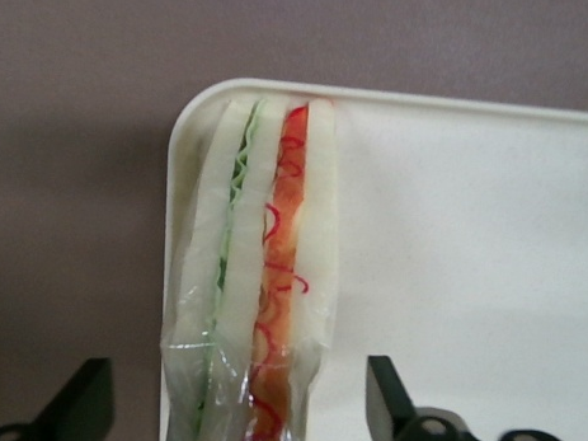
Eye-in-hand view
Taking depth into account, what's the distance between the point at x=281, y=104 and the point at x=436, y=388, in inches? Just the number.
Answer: 6.3
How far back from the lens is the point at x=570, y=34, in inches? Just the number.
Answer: 8.3
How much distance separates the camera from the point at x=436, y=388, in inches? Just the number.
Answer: 9.8
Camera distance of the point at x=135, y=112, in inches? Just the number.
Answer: 8.9
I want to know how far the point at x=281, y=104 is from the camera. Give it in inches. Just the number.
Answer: 8.6
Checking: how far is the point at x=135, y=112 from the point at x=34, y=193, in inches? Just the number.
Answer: 2.5
